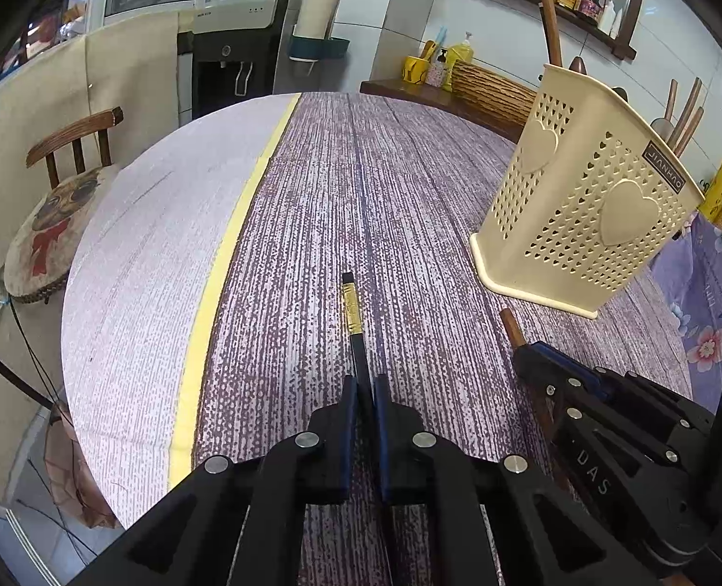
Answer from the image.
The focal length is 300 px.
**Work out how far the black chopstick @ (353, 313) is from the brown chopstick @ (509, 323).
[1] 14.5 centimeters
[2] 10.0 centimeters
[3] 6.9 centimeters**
2

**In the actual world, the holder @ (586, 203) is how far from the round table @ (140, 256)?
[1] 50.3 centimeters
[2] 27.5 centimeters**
2

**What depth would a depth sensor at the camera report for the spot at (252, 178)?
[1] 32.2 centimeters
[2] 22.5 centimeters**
2

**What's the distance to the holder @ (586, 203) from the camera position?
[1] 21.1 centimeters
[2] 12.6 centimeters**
2

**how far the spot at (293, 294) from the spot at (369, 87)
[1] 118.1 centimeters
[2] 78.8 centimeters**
2

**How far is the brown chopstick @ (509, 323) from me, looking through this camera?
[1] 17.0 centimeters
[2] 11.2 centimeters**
1

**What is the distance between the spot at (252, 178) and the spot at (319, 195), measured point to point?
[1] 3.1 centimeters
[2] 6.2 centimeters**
2

